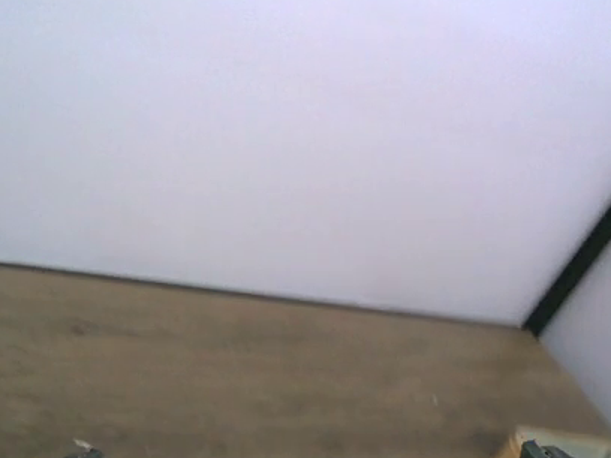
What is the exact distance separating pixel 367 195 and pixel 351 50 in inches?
7.66

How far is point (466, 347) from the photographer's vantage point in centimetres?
86.2

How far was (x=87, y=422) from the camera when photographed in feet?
1.667

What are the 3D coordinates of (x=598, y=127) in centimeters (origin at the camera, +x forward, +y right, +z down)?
(83.3, 41.4, -14.3)

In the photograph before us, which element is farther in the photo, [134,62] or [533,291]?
[533,291]

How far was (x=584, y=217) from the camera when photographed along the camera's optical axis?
930 millimetres

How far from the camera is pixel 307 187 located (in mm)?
742

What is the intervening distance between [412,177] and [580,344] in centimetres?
44.5

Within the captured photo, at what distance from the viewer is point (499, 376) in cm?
83.0

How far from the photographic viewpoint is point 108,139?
0.633 meters

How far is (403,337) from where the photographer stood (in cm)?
82.2

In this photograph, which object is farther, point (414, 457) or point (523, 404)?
point (523, 404)

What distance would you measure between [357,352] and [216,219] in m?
0.247

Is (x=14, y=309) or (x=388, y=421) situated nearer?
(x=14, y=309)

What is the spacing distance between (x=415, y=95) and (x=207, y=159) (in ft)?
0.851

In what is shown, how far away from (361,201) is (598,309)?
467 millimetres

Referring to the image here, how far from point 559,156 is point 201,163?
50.9 cm

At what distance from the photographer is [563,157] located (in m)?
0.845

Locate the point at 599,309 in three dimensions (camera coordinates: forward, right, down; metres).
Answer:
(0.939, 0.479, 0.130)

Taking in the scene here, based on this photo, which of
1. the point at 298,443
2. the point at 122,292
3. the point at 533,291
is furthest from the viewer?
the point at 533,291

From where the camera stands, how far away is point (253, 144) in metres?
0.687

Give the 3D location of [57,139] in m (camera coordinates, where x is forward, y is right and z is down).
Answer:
(0.617, -0.257, -0.092)

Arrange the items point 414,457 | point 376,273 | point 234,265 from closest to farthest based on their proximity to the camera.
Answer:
point 414,457
point 234,265
point 376,273
